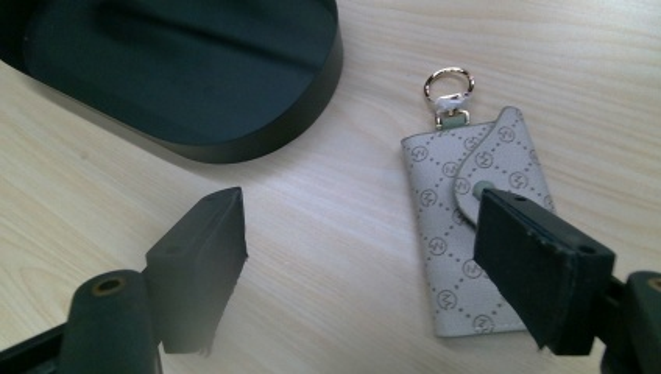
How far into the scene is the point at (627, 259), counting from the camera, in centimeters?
16.4
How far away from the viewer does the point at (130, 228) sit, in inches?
8.4
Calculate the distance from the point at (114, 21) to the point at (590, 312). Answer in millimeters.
347
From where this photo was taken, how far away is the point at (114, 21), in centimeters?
27.4
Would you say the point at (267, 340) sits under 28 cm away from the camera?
yep
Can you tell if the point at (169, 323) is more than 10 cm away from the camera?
nope
